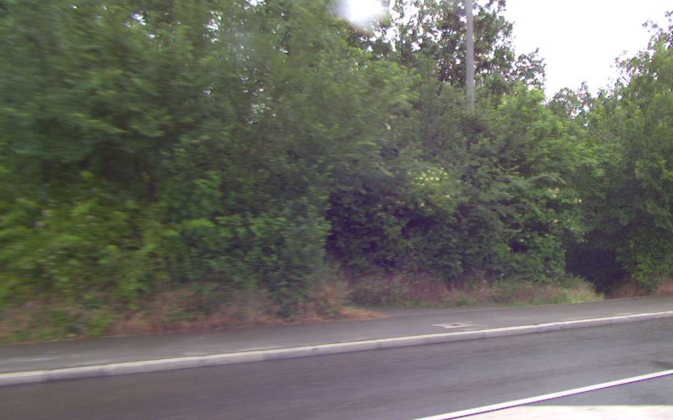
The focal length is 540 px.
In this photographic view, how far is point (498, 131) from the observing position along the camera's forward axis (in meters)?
16.0

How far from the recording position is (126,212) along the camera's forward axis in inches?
389

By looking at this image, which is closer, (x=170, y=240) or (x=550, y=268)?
(x=170, y=240)

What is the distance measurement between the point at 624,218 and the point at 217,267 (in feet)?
44.8

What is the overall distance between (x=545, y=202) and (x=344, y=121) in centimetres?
777

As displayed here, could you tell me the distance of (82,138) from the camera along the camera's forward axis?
8.81 m

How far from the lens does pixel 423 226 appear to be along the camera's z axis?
615 inches

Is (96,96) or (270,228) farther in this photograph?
(270,228)

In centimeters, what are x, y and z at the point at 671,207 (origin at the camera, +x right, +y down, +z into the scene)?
(1178, -10, 1771)

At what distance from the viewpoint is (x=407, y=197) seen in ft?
47.6

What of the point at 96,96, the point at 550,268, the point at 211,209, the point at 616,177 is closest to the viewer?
the point at 96,96

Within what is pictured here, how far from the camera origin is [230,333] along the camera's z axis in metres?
10.2

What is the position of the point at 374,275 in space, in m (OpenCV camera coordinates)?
(1.08, 1.75, 14.76)

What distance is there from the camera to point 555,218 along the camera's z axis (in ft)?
51.3

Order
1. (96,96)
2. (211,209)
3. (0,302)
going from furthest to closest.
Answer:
(211,209)
(0,302)
(96,96)

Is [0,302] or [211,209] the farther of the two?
[211,209]

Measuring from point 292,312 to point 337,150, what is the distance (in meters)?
3.19

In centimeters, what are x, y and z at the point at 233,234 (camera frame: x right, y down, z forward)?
(-190, 45, 1045)

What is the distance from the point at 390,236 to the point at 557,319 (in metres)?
6.09

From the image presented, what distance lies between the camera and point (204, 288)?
1001cm

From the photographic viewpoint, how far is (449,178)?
45.0 feet

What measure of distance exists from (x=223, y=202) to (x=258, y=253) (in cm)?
112

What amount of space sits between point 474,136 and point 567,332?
8.73 m
